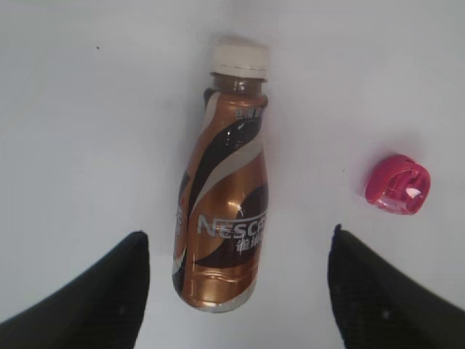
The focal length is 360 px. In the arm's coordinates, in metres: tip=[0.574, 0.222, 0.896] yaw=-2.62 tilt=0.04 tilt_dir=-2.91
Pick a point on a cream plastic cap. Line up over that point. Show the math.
Cream plastic cap: at (237, 58)
Going straight down, the gripper lands at: (233, 165)
Error right in the picture ≈ 0.002 m
Error up in the picture ≈ 0.055 m
Picture right, in the arm's axes = (cos(yaw), sin(yaw)) = (cos(-2.62), sin(-2.62)) = (-0.867, -0.498)
Picture up, in the arm's axes = (-sin(yaw), cos(yaw)) = (0.498, -0.867)
Move = error right × picture right + error up × picture up = 0.002 × (-0.867, -0.498) + 0.055 × (0.498, -0.867) = (0.026, -0.049) m
Goal = tip + move = (0.574, 0.222) + (0.026, -0.049) = (0.600, 0.173) m
Distance to move = √(0.026² + (-0.049)²) = 0.055 m
Lined up already (within 0.02 m)? 0.055 ≥ 0.02, so no
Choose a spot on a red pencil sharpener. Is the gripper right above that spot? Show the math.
Red pencil sharpener: at (399, 183)
Going straight down, the gripper lands at: (233, 165)
Error right in the picture ≈ 0.115 m
Error up in the picture ≈ -0.029 m
Picture right, in the arm's axes = (cos(yaw), sin(yaw)) = (cos(-2.62), sin(-2.62)) = (-0.867, -0.498)
Picture up, in the arm's axes = (-sin(yaw), cos(yaw)) = (0.498, -0.867)
Move = error right × picture right + error up × picture up = 0.115 × (-0.867, -0.498) + (-0.029) × (0.498, -0.867) = (-0.114, -0.032) m
Goal = tip + move = (0.574, 0.222) + (-0.114, -0.032) = (0.460, 0.190) m
Distance to move = √((-0.114)² + (-0.032)²) = 0.118 m
Lined up (within 0.02 m)? 0.118 ≥ 0.02, so no
